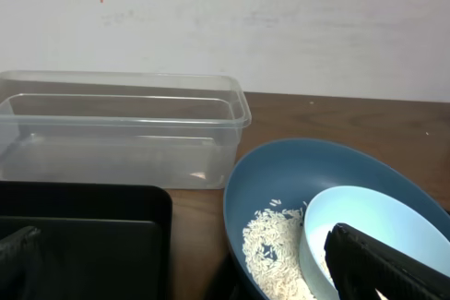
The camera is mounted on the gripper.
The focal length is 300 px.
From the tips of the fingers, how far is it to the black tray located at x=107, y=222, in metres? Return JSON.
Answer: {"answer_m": 0.242}
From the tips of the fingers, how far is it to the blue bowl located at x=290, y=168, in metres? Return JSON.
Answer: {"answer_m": 0.252}
